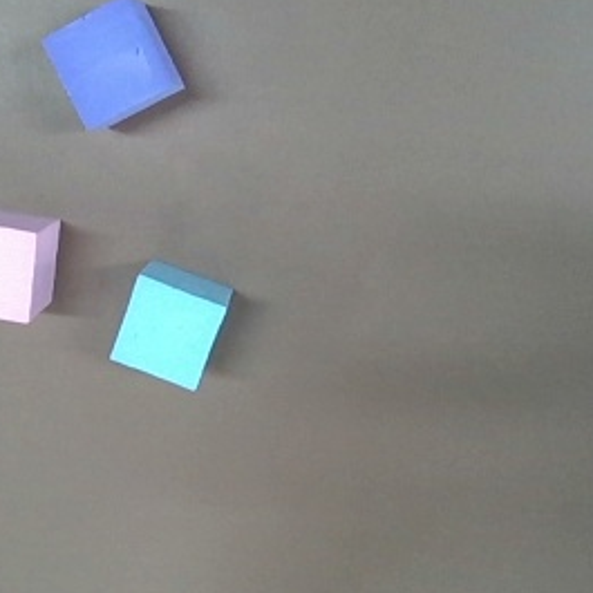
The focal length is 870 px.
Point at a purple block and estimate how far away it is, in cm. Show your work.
Location: (113, 59)
Edge pixels: (88, 14), (137, 112)
Apparent size = sqrt((137 - 88)**2 + (112 - 14)**2) = 110 px
Actual size ~ 6.3 cm
Distance from the camera = focal length * actual size / apparent size = 870 * 6.3 / 110 = 49.8 cm
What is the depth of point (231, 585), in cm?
65.9
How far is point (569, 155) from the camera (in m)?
0.56
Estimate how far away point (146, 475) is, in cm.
64.3
